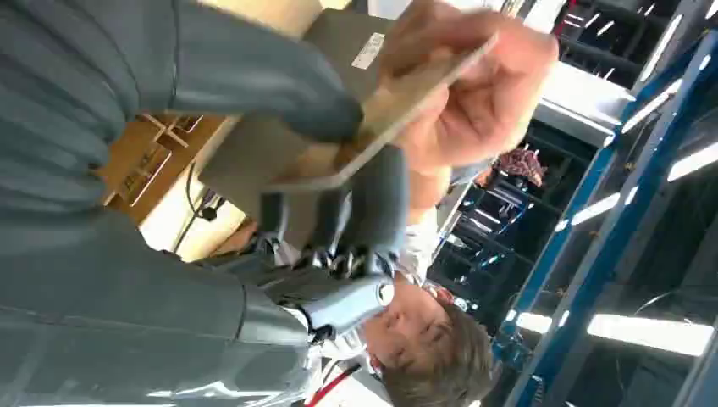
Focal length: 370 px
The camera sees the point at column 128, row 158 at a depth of 29.5 cm.
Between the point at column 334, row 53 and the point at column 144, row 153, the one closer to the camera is the point at column 144, row 153.
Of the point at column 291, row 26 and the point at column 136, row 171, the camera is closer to the point at column 136, row 171.
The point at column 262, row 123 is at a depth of 52.1 cm.
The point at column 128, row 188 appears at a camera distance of 29.6 cm.
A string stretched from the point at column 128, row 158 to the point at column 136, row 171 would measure 1.2 cm.
